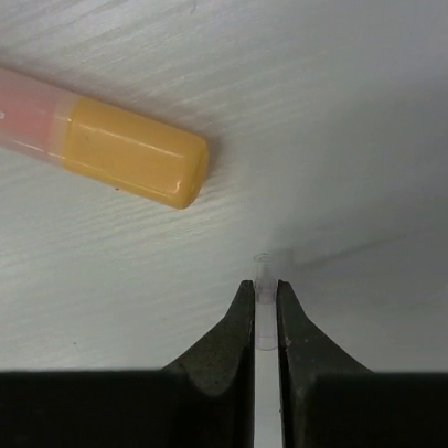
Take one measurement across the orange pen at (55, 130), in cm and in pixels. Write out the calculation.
True span: about 2.3 cm
Endpoints: (45, 160), (70, 90)
Span in the image = sqrt((70 - 45)^2 + (160 - 90)^2) = 74 px
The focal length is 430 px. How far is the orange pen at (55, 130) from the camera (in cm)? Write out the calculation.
Distance = focal length * true span / span in the image = 430 * 2.3 / 74 = 13.4 cm
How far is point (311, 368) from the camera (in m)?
0.077
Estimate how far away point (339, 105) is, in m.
0.133
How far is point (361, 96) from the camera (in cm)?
13.2
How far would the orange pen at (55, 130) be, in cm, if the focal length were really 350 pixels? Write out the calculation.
Distance = focal length * true span / span in the image = 350 * 2.3 / 74 = 10.9 cm
